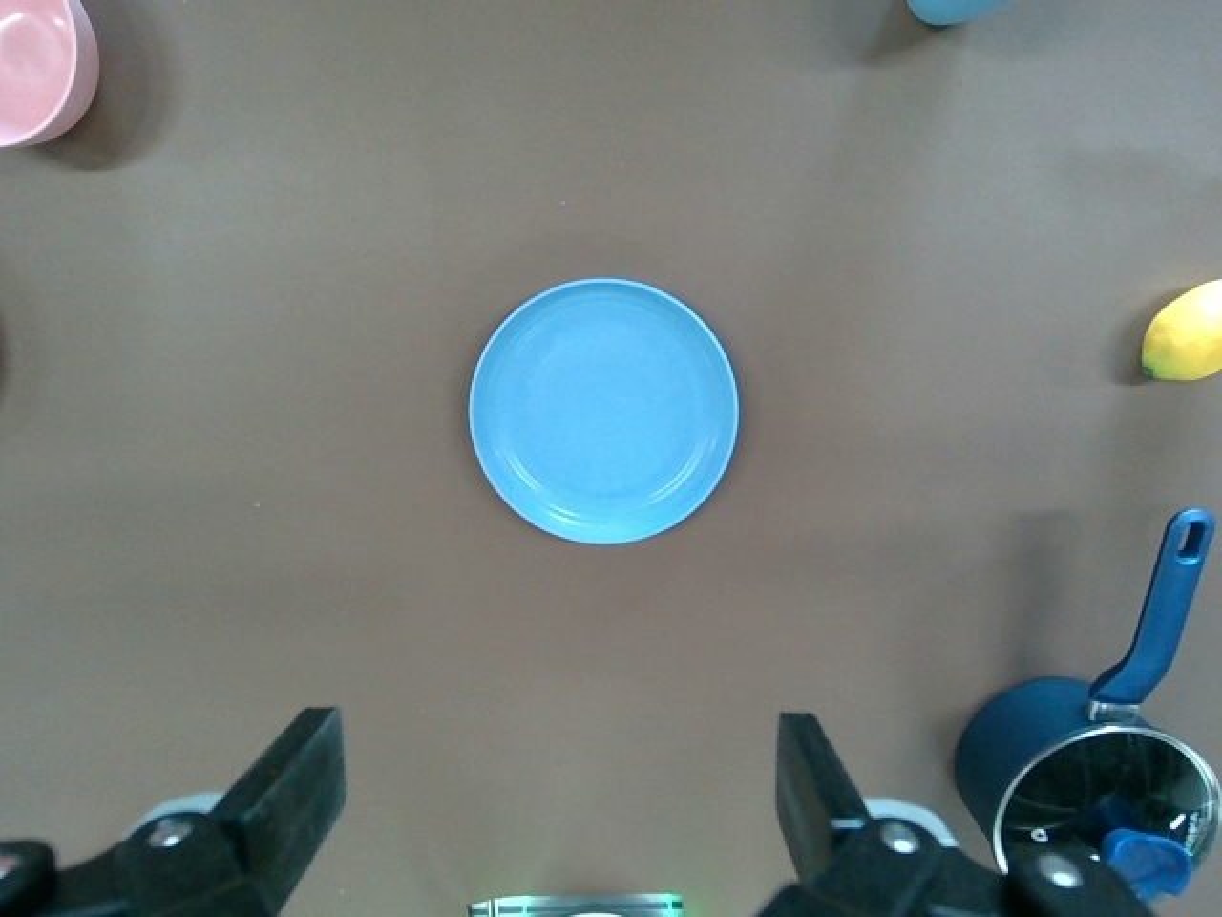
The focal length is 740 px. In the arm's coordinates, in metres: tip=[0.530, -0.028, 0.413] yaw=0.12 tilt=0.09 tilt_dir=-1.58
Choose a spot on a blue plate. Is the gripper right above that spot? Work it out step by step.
Blue plate: pixel (604, 396)
Where the gripper would land: (602, 427)
Error right in the picture ≈ 0.002 m
Error up in the picture ≈ 0.024 m
Picture right, in the arm's axes = (cos(yaw), sin(yaw)) = (cos(0.12), sin(0.12)) = (0.993, 0.120)
Picture up, in the arm's axes = (-sin(yaw), cos(yaw)) = (-0.120, 0.993)
Move = error right × picture right + error up × picture up = 0.002 × (0.993, 0.120) + 0.024 × (-0.120, 0.993) = (-0.001, 0.024) m
Target = tip + move = (0.530, -0.028) + (-0.001, 0.024) = (0.529, -0.004) m
Distance to move = √((-0.001)² + 0.024²) = 0.024 m
Lined up (within 0.02 m)? 0.024 ≥ 0.02, so no
